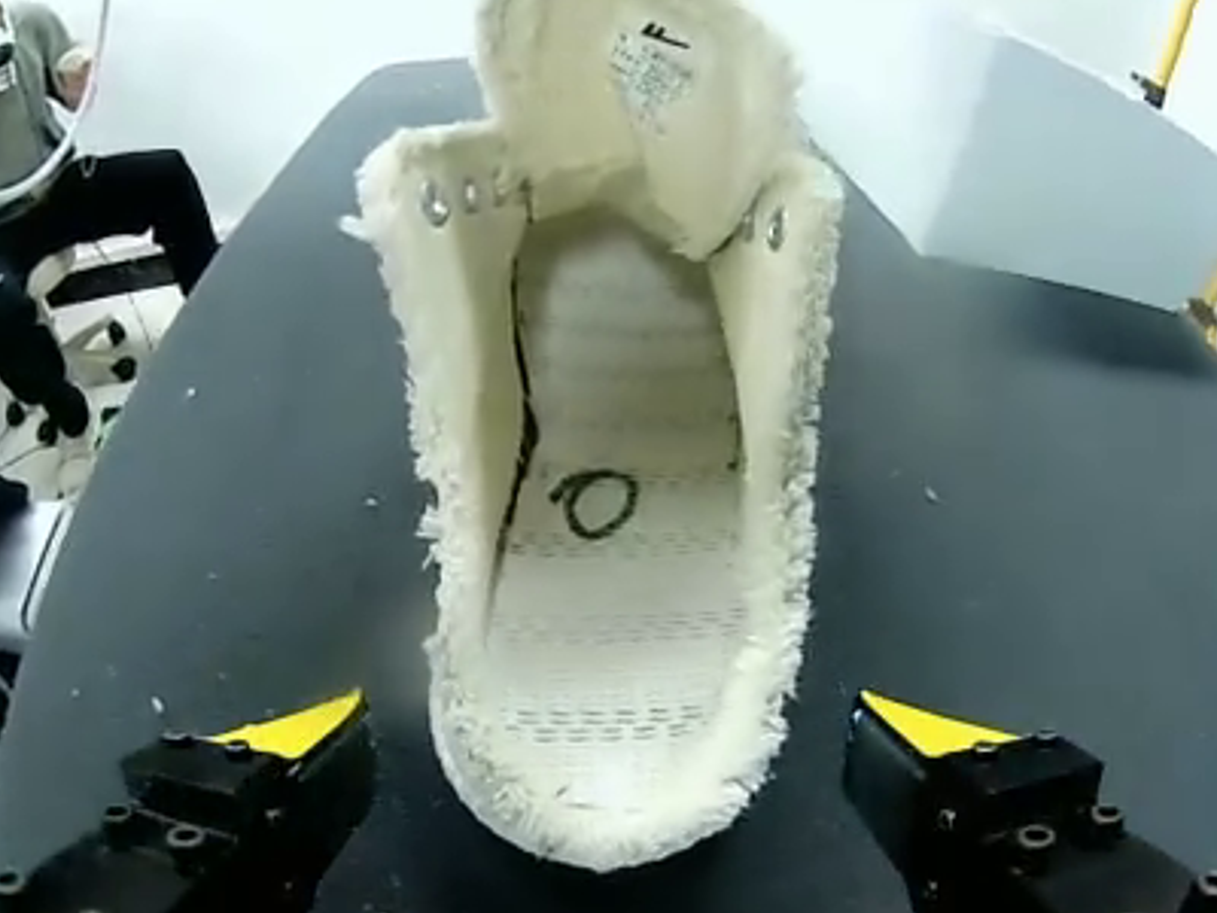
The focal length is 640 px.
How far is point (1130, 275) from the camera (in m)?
0.324
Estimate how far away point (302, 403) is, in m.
0.204
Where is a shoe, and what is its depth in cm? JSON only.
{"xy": [622, 430], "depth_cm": 19.6}
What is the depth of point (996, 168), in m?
0.268
